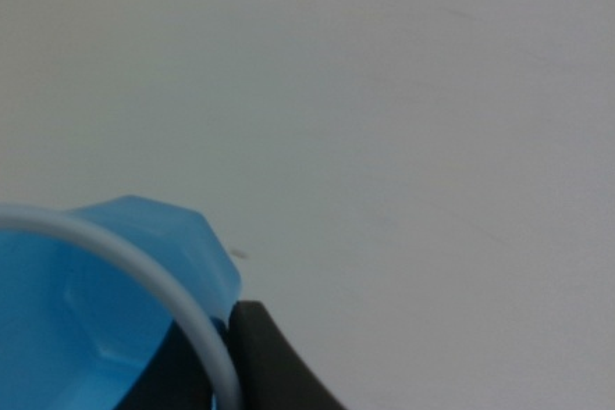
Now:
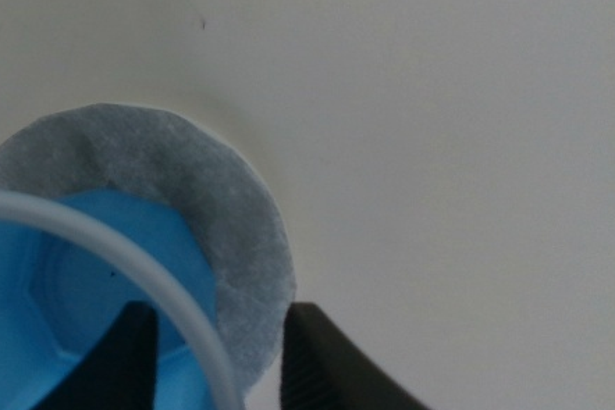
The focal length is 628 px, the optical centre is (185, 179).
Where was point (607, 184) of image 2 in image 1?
[30, 46]
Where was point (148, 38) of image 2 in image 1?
out of view
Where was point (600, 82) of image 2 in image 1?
out of view
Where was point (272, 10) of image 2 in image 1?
out of view
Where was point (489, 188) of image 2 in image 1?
out of view
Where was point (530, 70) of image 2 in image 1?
out of view
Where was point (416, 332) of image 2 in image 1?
out of view
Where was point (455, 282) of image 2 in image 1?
out of view
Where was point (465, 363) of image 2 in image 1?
out of view
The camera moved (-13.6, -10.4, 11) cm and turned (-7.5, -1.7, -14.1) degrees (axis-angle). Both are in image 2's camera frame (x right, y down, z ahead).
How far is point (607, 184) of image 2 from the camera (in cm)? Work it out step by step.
Match in image 1: (30, 46)
Lens distortion: small
Corrected for the turn = (30, 46) rotated by (7.5, 1.7, 14.1) degrees = (92, -74)
Disparity in x = 92 - 607 = -515 px
Pixels from centre = 92 - 185 = -93 px
Depth = (focal length * move right - pixels from centre * move ahead) / disparity = (628 * (-13.6) - (-93) * 11) / (-515) = (-8540.8 - (-1023)) / (-515) = -7517.8 / (-515) = 14.6 cm
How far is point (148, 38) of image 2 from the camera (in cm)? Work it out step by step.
Match in image 1: out of view, so can't triangulate
Estimated depth: about 15.5 cm
